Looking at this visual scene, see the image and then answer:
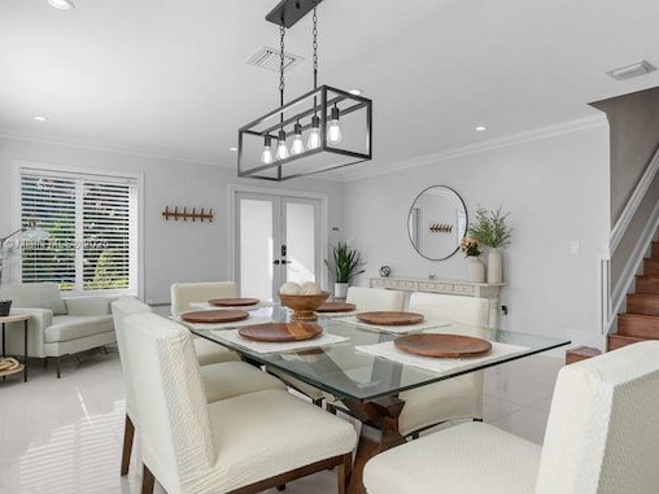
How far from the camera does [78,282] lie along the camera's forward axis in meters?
5.02

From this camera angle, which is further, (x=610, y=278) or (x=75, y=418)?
(x=610, y=278)

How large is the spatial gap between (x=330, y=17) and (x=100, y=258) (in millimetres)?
3973

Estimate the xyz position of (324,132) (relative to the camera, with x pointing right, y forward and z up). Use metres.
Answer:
(-0.02, 2.04, 0.51)

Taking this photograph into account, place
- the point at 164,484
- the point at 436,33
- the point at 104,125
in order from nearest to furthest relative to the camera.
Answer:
1. the point at 164,484
2. the point at 436,33
3. the point at 104,125

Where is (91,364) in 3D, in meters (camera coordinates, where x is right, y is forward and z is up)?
(-2.18, 4.35, -1.09)

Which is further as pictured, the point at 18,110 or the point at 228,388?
the point at 18,110

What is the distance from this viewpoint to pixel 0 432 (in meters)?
2.77

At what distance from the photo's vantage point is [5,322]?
3792mm

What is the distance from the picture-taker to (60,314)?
4625 millimetres

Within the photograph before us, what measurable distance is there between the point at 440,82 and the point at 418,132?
1315 mm

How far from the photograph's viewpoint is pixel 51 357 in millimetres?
4308

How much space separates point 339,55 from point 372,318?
5.30ft

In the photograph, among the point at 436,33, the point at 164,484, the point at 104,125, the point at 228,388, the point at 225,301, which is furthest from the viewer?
the point at 104,125

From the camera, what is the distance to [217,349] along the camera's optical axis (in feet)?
9.14

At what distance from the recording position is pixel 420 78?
312 centimetres

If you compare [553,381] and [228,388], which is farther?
[553,381]

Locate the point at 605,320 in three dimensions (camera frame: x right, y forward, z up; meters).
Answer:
(2.38, 3.82, -0.64)

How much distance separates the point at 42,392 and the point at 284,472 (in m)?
2.94

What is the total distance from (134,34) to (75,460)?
2.26 metres

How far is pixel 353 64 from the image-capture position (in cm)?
289

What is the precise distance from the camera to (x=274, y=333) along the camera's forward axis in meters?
1.80

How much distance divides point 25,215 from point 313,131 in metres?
3.88
